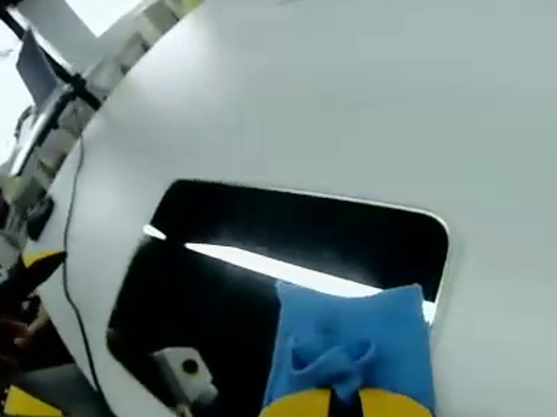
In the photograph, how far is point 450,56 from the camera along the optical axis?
206mm

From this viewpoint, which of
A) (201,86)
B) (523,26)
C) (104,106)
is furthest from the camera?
(104,106)

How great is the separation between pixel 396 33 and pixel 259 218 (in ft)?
0.757

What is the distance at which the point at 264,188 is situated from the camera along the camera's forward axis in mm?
205

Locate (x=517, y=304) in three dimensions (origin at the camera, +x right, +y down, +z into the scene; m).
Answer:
(0.112, 0.042, 0.104)

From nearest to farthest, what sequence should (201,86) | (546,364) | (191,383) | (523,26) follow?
1. (546,364)
2. (191,383)
3. (523,26)
4. (201,86)

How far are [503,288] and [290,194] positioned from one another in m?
0.135

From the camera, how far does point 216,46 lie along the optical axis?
1.418 ft

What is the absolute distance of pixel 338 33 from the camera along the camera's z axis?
0.292 meters

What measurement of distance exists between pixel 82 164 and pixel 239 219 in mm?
456

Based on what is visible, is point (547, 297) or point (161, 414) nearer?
point (547, 297)

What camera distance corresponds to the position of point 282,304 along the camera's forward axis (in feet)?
0.442

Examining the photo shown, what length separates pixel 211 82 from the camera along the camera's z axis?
0.353 meters

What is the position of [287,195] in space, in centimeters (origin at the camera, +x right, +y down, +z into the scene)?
(0.6, -0.8, 19.2)

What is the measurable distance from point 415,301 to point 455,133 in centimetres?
11.8

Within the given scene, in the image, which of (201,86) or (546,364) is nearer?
(546,364)

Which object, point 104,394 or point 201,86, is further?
point 201,86

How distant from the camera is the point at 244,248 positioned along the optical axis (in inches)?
7.38

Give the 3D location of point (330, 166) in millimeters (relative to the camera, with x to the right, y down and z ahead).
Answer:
(34, -28, 196)

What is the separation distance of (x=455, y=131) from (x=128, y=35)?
16.889ft

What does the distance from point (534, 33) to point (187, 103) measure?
398 mm

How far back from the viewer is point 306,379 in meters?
0.102

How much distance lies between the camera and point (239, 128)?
0.876ft
